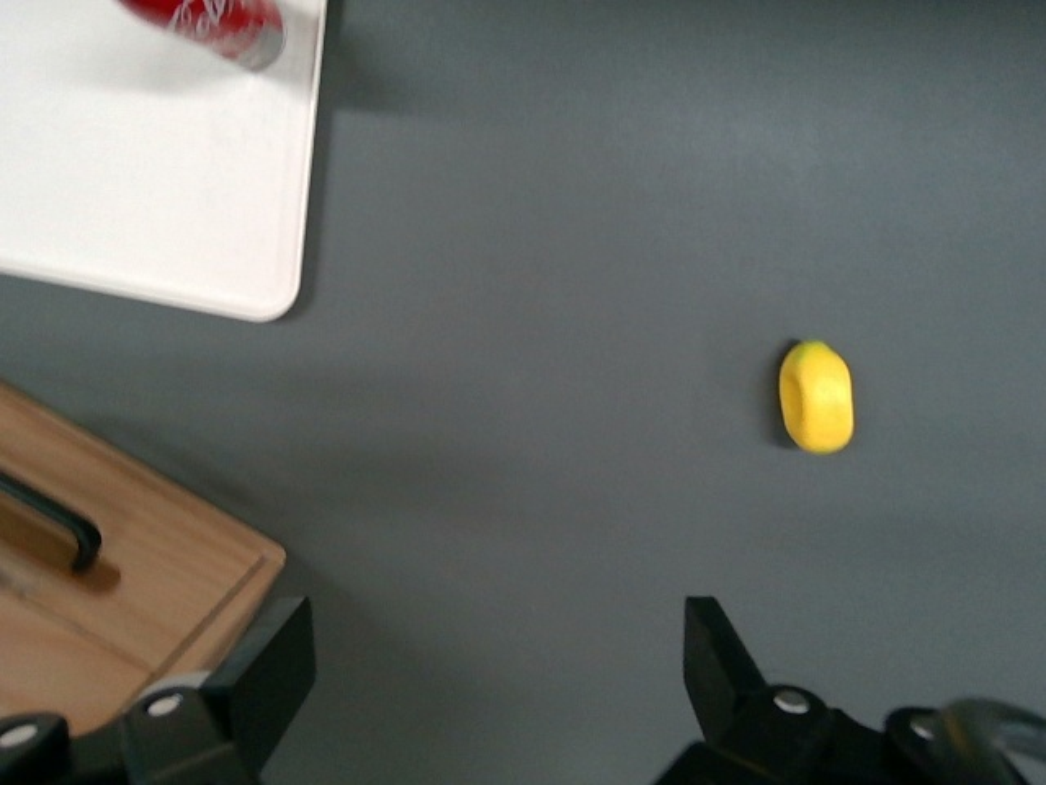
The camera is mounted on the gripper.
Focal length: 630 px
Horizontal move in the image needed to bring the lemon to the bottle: left.
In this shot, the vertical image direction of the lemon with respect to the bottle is down.
